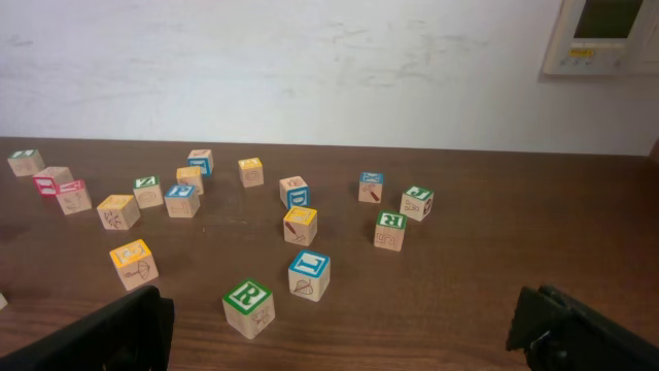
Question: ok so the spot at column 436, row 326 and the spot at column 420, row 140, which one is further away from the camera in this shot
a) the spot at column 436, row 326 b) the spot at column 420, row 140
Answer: b)

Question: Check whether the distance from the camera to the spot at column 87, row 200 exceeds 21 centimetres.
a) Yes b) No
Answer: a)

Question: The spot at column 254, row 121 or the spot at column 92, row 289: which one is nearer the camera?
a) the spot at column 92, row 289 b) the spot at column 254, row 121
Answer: a)

